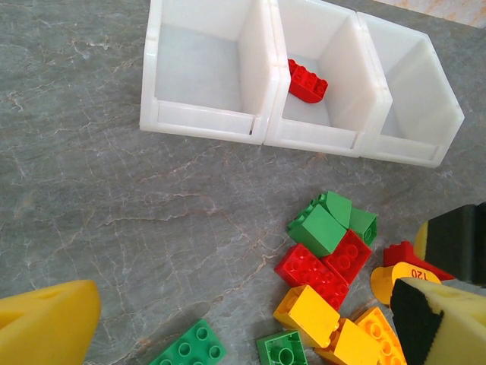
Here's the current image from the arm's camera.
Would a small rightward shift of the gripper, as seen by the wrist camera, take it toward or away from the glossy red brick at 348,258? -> toward
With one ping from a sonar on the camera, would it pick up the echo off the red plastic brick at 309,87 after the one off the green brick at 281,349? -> yes
